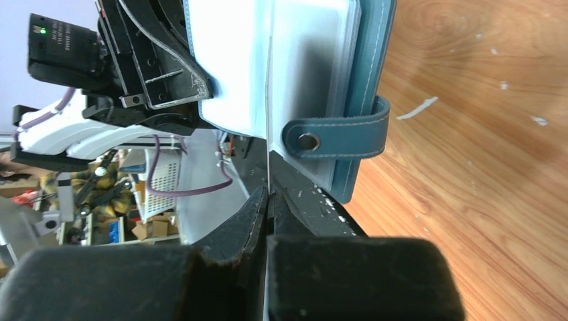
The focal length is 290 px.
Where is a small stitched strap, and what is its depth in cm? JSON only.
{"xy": [351, 136], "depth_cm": 12.3}
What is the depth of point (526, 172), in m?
0.151
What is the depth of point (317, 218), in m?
0.306
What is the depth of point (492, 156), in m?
0.165
